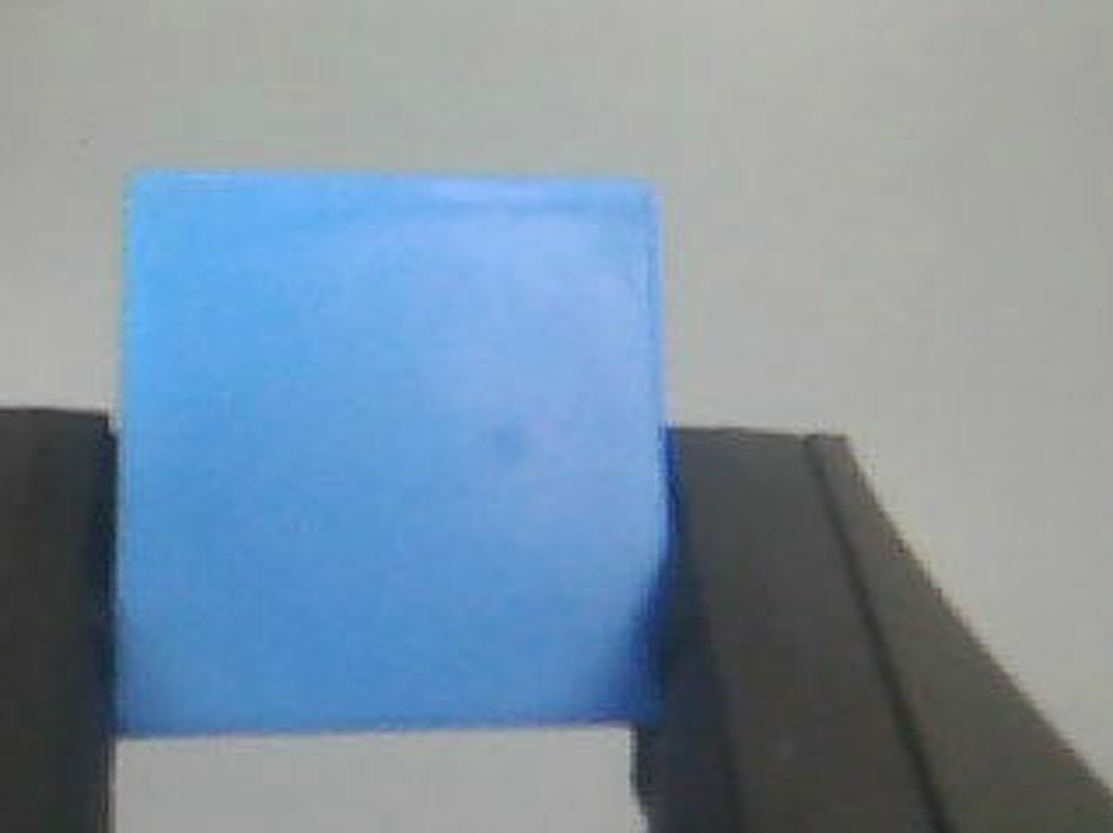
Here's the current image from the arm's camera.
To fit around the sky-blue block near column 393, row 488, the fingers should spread 38 millimeters.
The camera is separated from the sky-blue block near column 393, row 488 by 120 millimeters.
